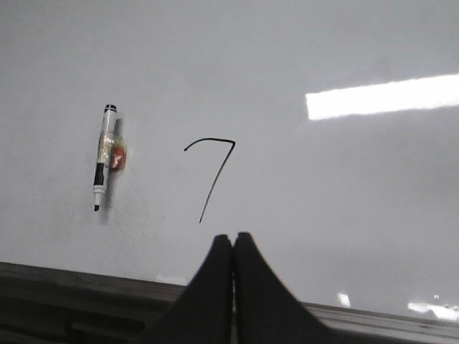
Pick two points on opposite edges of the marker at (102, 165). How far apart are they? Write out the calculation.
True span ≈ 13.5 cm
Endpoints: (96, 211), (111, 104)
Apparent span = √((111 - 96)² + (211 - 104)²) = 108 px
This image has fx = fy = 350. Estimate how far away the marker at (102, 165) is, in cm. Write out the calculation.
Depth = focal length × true span / apparent span = 350 × 13.5 / 108 = 43.8 cm
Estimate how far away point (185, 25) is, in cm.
47.3
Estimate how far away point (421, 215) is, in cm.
29.4
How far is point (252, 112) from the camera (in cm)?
39.0
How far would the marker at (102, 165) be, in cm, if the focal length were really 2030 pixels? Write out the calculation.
Depth = focal length × true span / apparent span = 2030 × 13.5 / 108 = 253.8 cm
